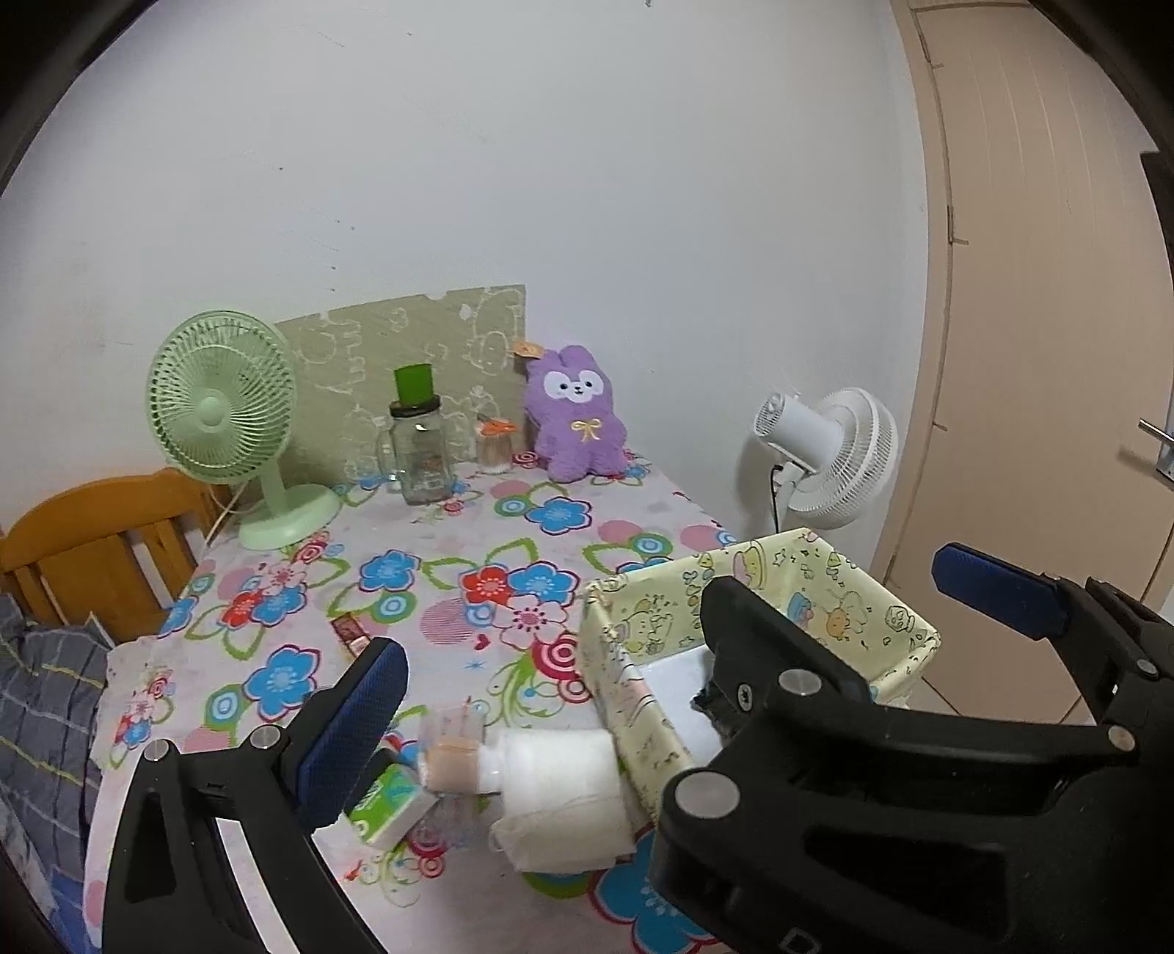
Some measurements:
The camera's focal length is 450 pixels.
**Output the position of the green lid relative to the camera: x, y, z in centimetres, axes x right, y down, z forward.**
(-22.7, -17.1, 52.7)

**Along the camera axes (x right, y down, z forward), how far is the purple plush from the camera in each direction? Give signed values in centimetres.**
(-3.3, -17.5, 63.7)

